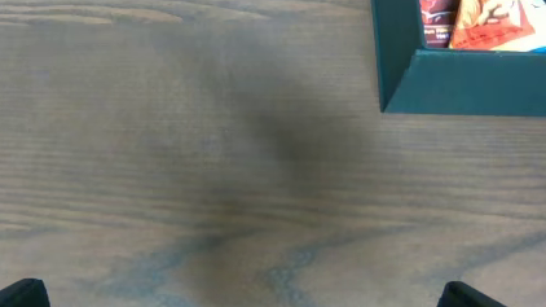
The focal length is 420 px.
The z-distance from the camera to the spot at pixel (283, 169) is 0.306 m.
Along the camera's viewing axis, the spot at pixel (255, 261) is 0.280 m out.
The vector from the spot at pixel (283, 169) to the spot at pixel (409, 23) has a length of 0.127 m.
By my estimate, the spot at pixel (16, 161) is 0.302 m from the camera.
The depth of the spot at pixel (211, 191) is 0.298 m.
